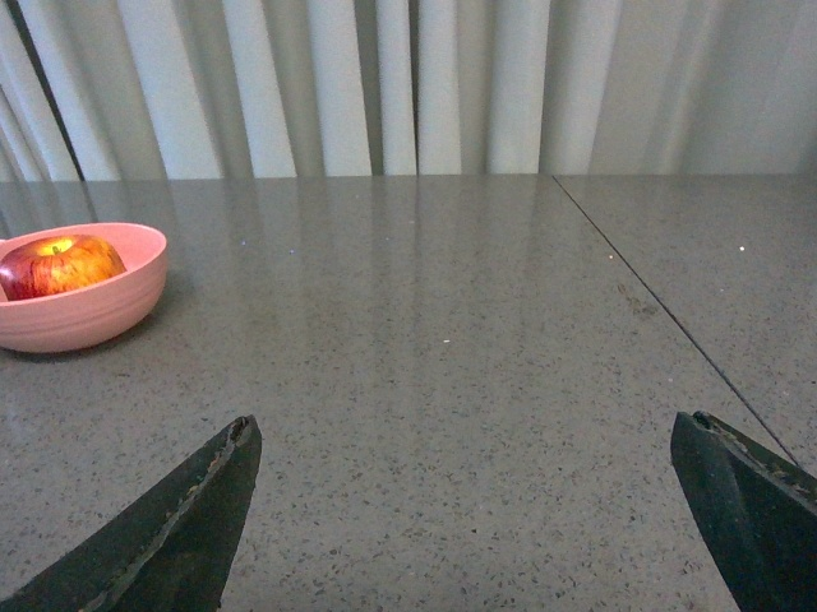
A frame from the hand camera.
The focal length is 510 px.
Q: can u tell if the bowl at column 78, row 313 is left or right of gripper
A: Left
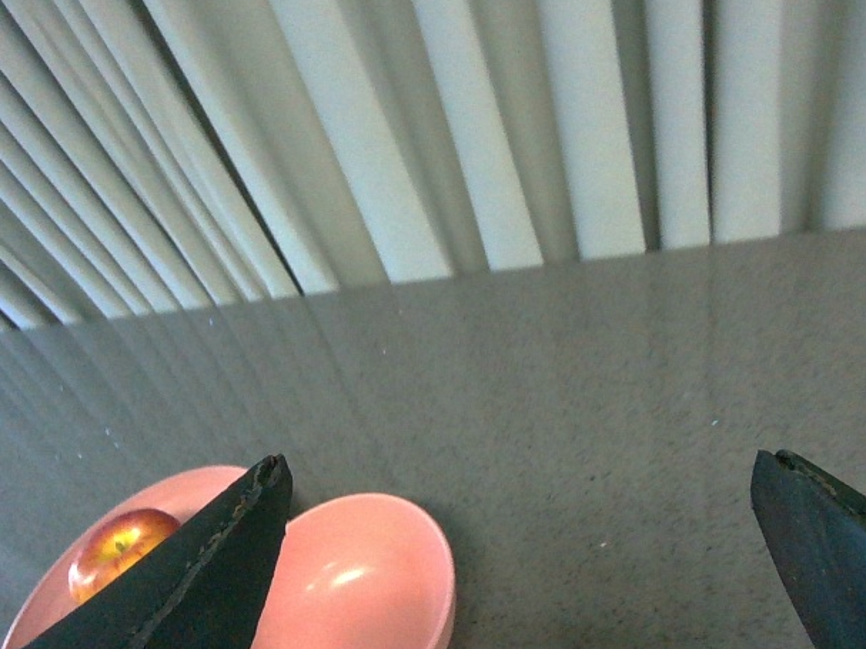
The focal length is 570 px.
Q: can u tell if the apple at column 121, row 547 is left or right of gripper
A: Left
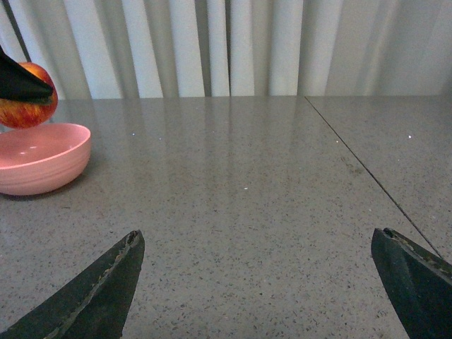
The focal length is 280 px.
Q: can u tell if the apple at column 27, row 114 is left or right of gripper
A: Left
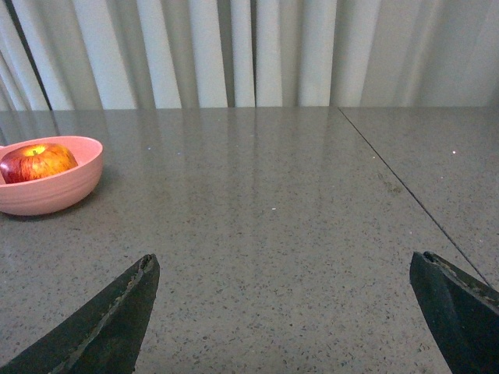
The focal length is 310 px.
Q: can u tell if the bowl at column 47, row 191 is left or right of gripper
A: Left
